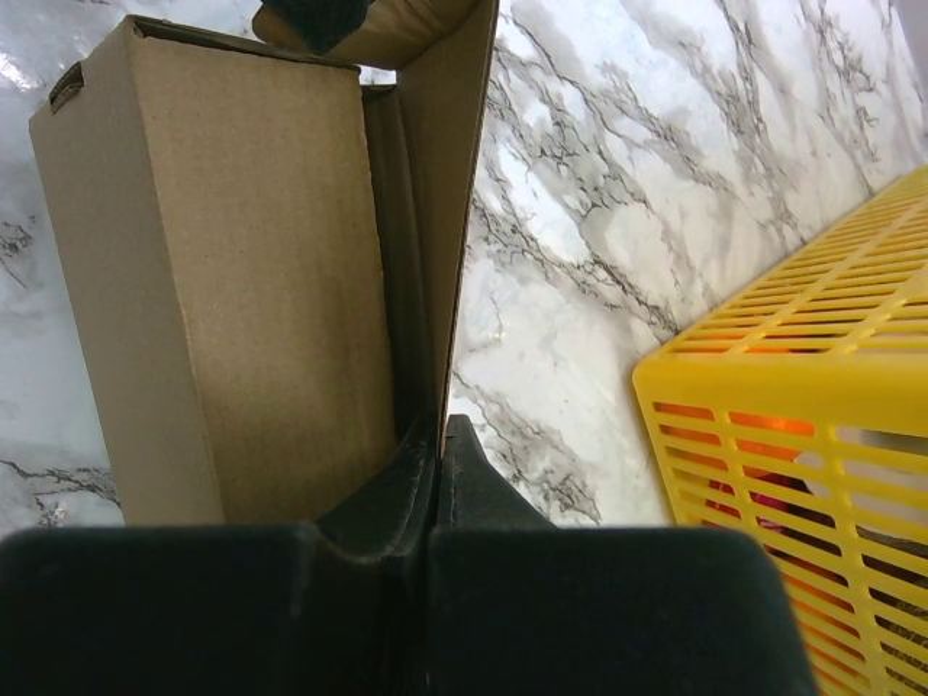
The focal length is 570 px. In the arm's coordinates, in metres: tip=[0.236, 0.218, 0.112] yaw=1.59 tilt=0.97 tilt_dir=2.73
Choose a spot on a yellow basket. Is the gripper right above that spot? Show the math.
Yellow basket: pixel (785, 406)
Spot straight below the gripper: (326, 394)
Gap right in the image ≈ 0.157 m
Gap up in the image ≈ -0.007 m
Image right, in the arm's axes = (cos(yaw), sin(yaw)) = (cos(1.59), sin(1.59)) = (-0.019, 1.000)
Image up, in the arm's axes = (-sin(yaw), cos(yaw)) = (-1.000, -0.019)
Move = gap right · image right + gap up · image up = 0.157 · (-0.019, 1.000) + (-0.007) · (-1.000, -0.019) = (0.004, 0.157) m
Target = tip + move = (0.236, 0.218) + (0.004, 0.157) = (0.240, 0.375) m
Length of the move = √(0.004² + 0.157²) = 0.157 m
Lined up (within 0.02 m)? 0.157 ≥ 0.02, so no
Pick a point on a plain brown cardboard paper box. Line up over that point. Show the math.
Plain brown cardboard paper box: pixel (424, 122)
Spot straight below the gripper: (326, 394)
Gap right in the image ≈ -0.014 m (measured parallel to the ground, though from here the point appears right of the landing spot)
Gap up in the image ≈ 0.070 m
Image right, in the arm's axes = (cos(yaw), sin(yaw)) = (cos(1.59), sin(1.59)) = (-0.019, 1.000)
Image up, in the arm's axes = (-sin(yaw), cos(yaw)) = (-1.000, -0.019)
Move = gap right · image right + gap up · image up = -0.014 · (-0.019, 1.000) + 0.070 · (-1.000, -0.019) = (-0.070, -0.015) m
Target = tip + move = (0.236, 0.218) + (-0.070, -0.015) = (0.166, 0.203) m
Length of the move = √((-0.070)² + (-0.015)²) = 0.072 m
Already lined up (within 0.02 m)? 0.072 ≥ 0.02, so no
